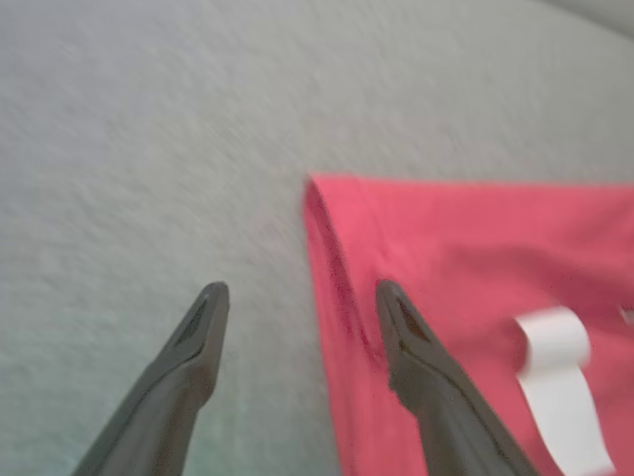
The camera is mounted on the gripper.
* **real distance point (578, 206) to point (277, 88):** 0.14m.
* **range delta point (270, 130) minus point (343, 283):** 0.03m.
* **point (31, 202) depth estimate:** 0.11m.
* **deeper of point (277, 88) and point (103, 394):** Point (277, 88).
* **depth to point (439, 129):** 0.18m.
